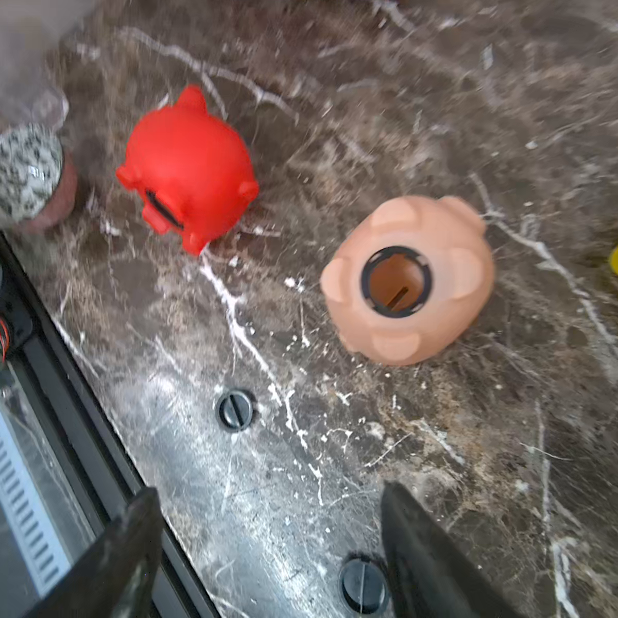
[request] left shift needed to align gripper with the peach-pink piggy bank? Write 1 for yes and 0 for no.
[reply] 0
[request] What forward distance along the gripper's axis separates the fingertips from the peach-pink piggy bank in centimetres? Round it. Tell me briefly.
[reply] 15 cm along the approach axis.
